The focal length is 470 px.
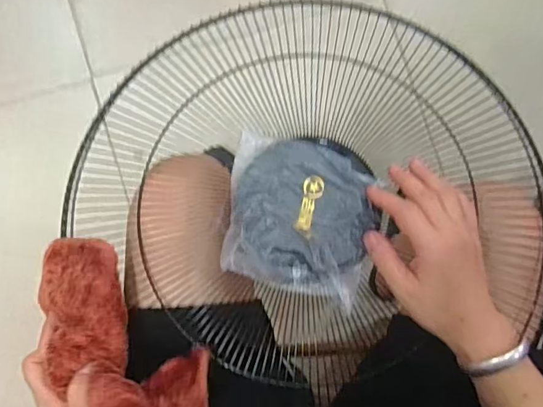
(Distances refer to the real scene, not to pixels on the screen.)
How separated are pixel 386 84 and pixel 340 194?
0.411 feet

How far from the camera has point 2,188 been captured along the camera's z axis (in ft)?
3.09

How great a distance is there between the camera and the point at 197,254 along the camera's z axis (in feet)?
1.38

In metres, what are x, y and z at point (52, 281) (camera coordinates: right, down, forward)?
(-0.186, 0.068, 0.417)

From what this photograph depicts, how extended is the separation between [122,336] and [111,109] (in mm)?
226

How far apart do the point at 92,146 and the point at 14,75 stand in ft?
1.91

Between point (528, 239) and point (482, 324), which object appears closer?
point (482, 324)

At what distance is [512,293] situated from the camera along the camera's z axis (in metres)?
0.41

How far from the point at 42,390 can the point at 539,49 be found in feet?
3.34

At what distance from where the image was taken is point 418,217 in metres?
0.36

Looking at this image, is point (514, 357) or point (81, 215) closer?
point (514, 357)

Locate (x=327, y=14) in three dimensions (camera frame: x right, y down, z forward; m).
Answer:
(0.058, -0.191, 0.480)

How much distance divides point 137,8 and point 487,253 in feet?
2.72

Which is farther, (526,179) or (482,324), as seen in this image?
(526,179)

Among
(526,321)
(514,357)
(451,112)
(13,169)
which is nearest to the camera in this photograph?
(514,357)

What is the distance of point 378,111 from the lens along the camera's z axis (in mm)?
435

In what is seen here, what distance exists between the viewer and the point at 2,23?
94.1 cm

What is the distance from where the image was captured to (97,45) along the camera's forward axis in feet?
3.11

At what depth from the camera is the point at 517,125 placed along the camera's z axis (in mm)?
451

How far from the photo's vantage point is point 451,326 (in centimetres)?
35.0

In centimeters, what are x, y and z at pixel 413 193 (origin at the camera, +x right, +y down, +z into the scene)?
(11.8, -0.8, 38.0)

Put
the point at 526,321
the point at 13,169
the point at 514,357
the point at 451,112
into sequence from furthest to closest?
the point at 13,169 → the point at 451,112 → the point at 526,321 → the point at 514,357

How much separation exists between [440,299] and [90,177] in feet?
1.11
